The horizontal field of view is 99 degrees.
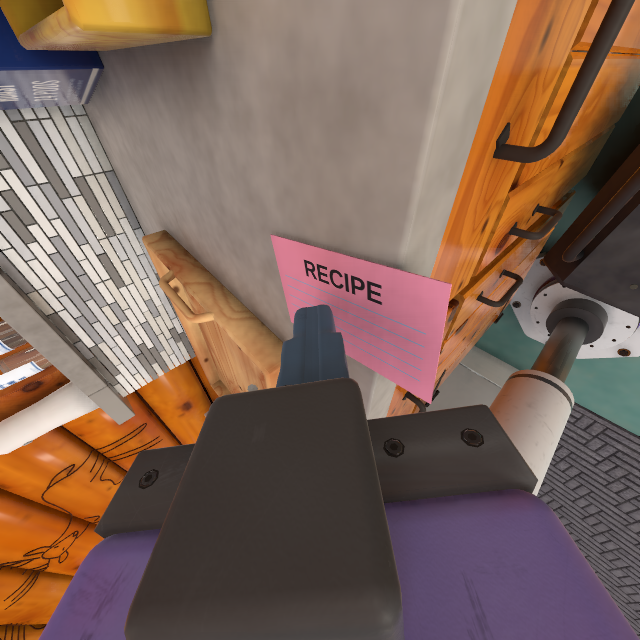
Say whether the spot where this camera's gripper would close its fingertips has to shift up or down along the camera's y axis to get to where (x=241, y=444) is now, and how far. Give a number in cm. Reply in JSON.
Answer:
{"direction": "down", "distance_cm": 1.7}

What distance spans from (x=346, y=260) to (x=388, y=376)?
7.6cm

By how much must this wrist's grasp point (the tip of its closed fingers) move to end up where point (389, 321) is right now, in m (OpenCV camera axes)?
(0.039, -0.003, -0.014)

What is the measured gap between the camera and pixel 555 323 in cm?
75.5

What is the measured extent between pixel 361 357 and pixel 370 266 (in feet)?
0.225

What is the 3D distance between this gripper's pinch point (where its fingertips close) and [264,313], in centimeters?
13.0

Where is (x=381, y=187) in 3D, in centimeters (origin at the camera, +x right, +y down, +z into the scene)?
(2.5, -5.5, 11.2)

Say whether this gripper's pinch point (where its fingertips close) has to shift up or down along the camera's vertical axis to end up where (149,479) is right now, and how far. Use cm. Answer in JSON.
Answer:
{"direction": "down", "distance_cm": 3.6}

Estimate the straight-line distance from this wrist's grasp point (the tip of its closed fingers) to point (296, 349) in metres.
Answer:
0.042

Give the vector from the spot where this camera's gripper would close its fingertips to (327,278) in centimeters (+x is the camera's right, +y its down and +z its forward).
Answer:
(0.6, -2.9, 0.7)

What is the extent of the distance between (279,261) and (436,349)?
12.3cm

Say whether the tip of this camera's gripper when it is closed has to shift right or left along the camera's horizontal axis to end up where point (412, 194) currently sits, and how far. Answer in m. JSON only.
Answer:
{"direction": "right", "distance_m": 0.037}

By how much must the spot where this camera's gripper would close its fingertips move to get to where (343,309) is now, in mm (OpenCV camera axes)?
(16, -10, 11)

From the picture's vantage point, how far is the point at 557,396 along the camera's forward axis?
51.8 centimetres

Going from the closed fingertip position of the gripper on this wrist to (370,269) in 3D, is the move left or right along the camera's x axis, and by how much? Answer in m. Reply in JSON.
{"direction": "right", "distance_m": 0.027}

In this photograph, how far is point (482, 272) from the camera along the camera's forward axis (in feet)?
1.306

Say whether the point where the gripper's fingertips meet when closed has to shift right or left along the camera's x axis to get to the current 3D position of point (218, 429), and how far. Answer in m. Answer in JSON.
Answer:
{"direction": "left", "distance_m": 0.017}

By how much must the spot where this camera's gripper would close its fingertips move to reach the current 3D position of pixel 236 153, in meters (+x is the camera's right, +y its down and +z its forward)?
(-0.052, -0.111, 0.018)

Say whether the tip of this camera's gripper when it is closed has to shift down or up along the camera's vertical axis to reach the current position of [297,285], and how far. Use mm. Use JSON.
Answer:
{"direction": "up", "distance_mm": 29}

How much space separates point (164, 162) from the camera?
10.86 inches
